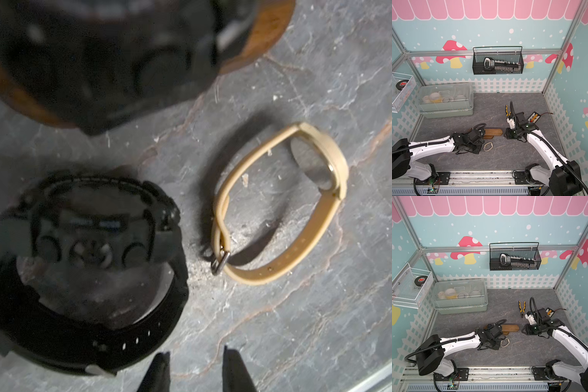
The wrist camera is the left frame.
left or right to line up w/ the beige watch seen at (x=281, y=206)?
Confirmed: right.
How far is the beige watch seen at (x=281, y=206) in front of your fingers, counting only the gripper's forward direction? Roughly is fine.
Looks like 3 in.
